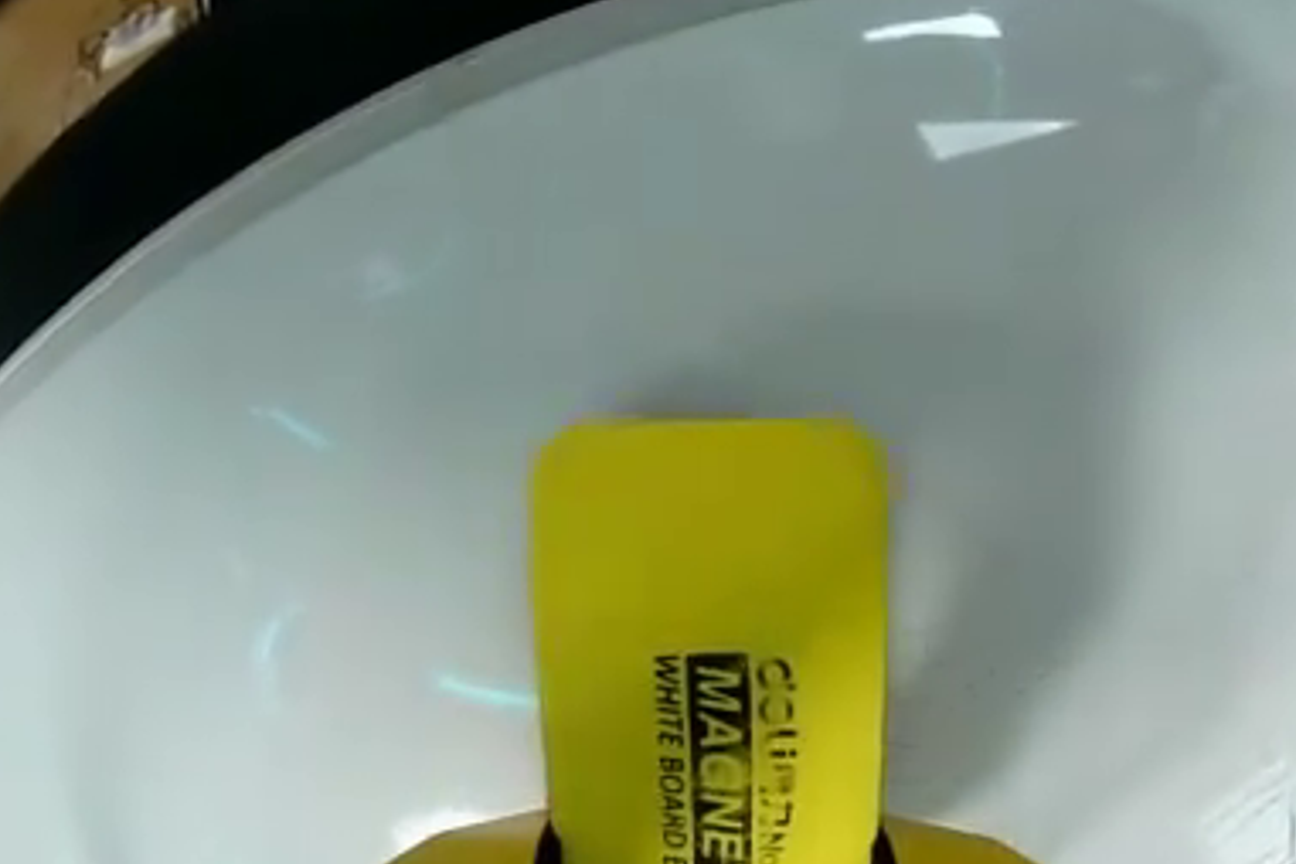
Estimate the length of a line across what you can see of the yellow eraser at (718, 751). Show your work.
Real size ≈ 4.4 cm
Edge pixels: (545, 751), (879, 751)
Size in the image = 879 - 545 = 334 px
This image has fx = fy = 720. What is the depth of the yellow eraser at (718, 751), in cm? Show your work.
Distance from the camera = focal length * real size / size in the image = 720 * 4.4 / 334 = 9.5 cm
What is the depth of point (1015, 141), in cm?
12.6
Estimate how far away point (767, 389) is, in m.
0.124
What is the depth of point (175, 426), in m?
0.123
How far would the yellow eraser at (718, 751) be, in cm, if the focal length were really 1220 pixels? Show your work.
Distance from the camera = focal length * real size / size in the image = 1220 * 4.4 / 334 = 16.1 cm
